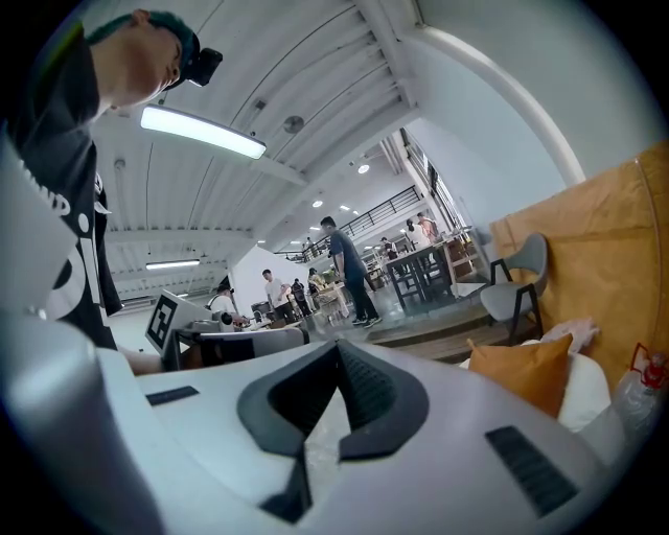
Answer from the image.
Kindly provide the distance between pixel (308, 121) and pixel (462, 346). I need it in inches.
111.1 in

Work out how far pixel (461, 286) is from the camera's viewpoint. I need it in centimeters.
194.0 cm

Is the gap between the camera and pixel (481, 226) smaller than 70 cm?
no

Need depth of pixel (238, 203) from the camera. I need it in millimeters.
2332 mm

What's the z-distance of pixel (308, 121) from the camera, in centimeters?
145.1 cm

